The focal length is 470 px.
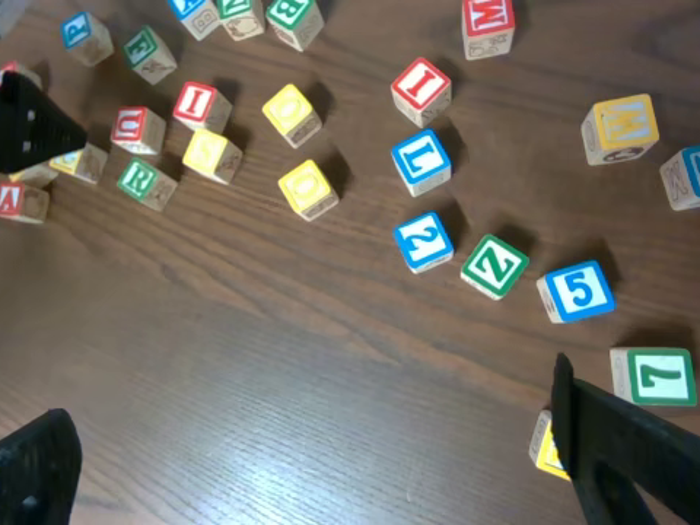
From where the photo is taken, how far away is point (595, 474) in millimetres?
87

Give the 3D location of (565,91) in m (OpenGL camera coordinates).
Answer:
(0.145, 0.117, -0.336)

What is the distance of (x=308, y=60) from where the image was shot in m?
0.380

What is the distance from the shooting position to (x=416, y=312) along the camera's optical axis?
1.100 feet

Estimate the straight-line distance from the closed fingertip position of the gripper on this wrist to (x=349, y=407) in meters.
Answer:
0.250

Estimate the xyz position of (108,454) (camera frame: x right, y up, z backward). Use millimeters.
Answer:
(-198, -158, -368)

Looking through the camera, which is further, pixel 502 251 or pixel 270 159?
pixel 270 159

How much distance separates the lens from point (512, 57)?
1.138 ft

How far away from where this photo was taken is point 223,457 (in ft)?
1.144

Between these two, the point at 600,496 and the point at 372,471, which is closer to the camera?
the point at 600,496

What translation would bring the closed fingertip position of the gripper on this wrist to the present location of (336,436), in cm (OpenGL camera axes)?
(0.0, -8.8, -24.0)

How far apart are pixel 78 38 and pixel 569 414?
1.556ft

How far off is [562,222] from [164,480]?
1.136ft

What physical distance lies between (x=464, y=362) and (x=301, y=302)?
0.121 metres

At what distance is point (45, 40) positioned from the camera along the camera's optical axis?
17.50 inches

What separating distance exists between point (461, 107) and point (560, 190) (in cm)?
9.0

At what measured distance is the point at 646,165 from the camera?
1.050 feet

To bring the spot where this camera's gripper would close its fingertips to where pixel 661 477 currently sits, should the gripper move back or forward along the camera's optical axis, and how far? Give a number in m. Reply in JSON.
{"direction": "back", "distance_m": 0.024}

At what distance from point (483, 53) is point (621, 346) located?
215mm

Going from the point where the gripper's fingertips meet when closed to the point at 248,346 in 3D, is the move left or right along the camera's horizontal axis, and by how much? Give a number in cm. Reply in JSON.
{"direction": "left", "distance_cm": 6.8}

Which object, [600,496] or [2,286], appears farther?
[2,286]

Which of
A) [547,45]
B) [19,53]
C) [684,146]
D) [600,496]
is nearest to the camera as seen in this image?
[600,496]

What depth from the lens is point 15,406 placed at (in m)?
0.393

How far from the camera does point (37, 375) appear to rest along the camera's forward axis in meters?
0.393

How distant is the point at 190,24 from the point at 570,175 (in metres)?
0.318

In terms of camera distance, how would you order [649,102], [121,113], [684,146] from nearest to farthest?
[649,102] < [684,146] < [121,113]

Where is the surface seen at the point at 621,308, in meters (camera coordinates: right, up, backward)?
(0.167, -0.028, -0.311)
